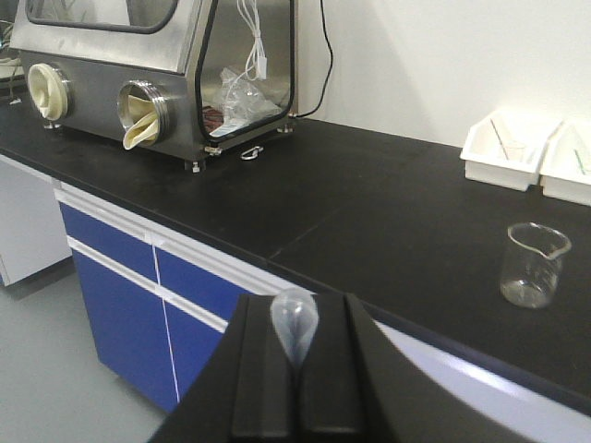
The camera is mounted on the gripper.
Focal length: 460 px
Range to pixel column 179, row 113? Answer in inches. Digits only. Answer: 39.8
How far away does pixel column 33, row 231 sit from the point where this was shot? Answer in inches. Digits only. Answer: 73.1
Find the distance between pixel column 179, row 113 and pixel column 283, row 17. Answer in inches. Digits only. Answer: 16.9
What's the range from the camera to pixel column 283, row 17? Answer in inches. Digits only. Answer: 48.2
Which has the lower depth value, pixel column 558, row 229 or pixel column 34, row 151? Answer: pixel column 558, row 229
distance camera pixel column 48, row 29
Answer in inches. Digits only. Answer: 46.7
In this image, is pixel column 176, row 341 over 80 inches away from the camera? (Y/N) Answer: N
